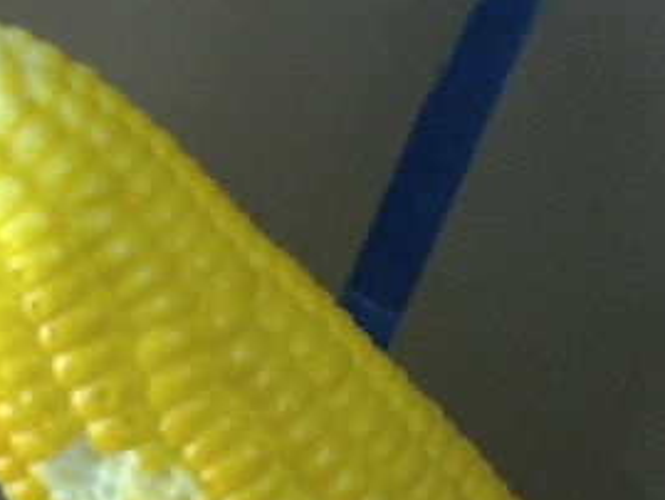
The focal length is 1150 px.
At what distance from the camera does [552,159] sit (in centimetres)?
17.7

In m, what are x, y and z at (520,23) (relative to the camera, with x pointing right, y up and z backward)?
(0.027, 0.033, -0.171)

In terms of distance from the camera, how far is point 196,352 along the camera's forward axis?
127 mm

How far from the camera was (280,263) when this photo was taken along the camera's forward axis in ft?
0.462

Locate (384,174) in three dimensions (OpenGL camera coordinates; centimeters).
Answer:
(0.8, 1.1, -17.3)

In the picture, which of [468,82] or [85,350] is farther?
[468,82]

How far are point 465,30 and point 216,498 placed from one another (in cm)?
8.0

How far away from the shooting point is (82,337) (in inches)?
4.84

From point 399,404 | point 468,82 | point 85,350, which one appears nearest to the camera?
point 85,350

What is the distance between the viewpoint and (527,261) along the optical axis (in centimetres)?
18.0

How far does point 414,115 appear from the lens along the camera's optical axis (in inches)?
6.77

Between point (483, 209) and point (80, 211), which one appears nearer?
point (80, 211)

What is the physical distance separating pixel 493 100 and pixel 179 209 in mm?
62

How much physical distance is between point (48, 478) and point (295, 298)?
0.117ft

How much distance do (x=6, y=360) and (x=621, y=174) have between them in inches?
3.93

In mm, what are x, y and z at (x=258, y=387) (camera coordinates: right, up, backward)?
(-8, -15, -130)

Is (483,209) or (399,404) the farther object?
(483,209)

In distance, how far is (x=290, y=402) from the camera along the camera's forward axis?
13.2 cm

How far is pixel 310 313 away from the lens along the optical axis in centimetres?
13.9

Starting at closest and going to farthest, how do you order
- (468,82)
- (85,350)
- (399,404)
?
1. (85,350)
2. (399,404)
3. (468,82)

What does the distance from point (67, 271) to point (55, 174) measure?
0.035 feet

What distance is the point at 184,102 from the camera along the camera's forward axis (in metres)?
0.166
